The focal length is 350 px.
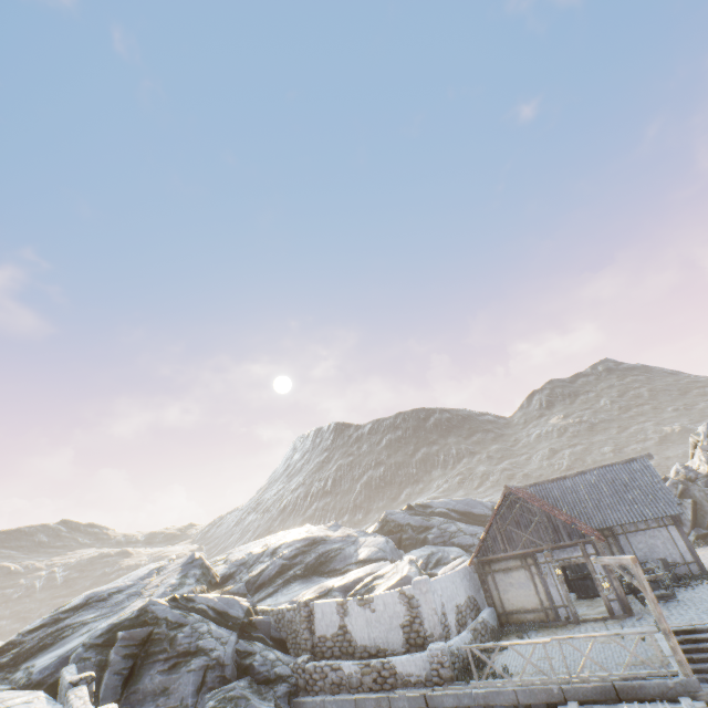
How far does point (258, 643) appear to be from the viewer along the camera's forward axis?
16547 mm

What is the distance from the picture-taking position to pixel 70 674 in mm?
13727

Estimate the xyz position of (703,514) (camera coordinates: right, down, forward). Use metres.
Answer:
(24.62, 11.35, 24.97)

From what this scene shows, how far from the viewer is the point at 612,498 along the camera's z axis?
68.0 feet

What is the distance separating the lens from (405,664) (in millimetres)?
13383

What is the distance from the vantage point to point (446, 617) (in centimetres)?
1486

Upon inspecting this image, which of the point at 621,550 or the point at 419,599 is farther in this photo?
the point at 621,550

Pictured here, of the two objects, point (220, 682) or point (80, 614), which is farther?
point (80, 614)

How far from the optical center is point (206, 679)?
46.2 ft

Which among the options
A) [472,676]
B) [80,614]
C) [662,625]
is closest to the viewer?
[662,625]

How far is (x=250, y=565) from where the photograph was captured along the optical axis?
27.2 meters

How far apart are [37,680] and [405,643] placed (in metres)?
15.9

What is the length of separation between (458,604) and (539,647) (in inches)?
129

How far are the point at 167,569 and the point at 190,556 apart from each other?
1.57 meters

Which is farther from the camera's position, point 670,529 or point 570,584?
point 570,584

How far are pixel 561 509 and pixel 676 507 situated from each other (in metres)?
5.46

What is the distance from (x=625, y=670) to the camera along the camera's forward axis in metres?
10.4

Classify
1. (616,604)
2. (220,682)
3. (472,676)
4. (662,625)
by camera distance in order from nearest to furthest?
(662,625) < (472,676) < (220,682) < (616,604)

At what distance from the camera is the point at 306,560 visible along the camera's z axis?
27094mm

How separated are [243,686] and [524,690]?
10.5m

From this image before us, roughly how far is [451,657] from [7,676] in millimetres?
22227

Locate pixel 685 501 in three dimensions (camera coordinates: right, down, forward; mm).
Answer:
(24276, 10821, 25938)

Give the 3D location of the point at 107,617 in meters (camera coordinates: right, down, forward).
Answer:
(-13.46, 14.43, 19.36)
